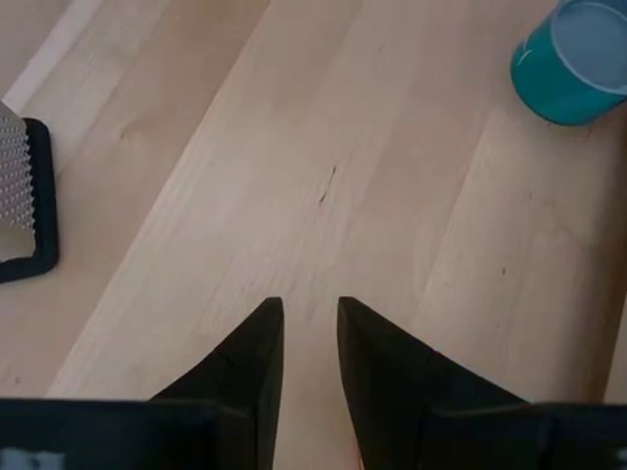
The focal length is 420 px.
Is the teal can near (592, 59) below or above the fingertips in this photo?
above
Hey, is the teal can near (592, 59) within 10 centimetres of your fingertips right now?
no
